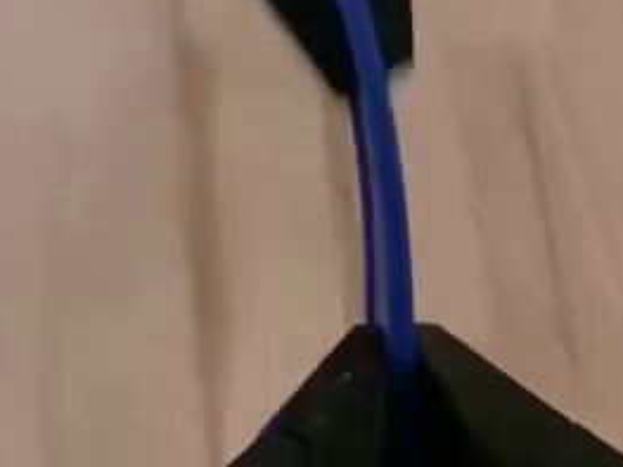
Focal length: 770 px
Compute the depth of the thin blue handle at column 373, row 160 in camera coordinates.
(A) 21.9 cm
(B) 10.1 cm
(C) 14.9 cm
(B)
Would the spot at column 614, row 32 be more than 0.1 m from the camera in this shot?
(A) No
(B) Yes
(B)
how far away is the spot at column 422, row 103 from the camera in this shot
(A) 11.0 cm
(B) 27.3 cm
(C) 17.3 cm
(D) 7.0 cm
(B)
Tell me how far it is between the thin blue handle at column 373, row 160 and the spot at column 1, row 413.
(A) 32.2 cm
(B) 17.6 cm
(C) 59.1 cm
(B)
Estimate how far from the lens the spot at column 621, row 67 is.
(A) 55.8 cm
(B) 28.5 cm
(B)
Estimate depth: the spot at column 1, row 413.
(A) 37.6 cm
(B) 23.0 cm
(B)
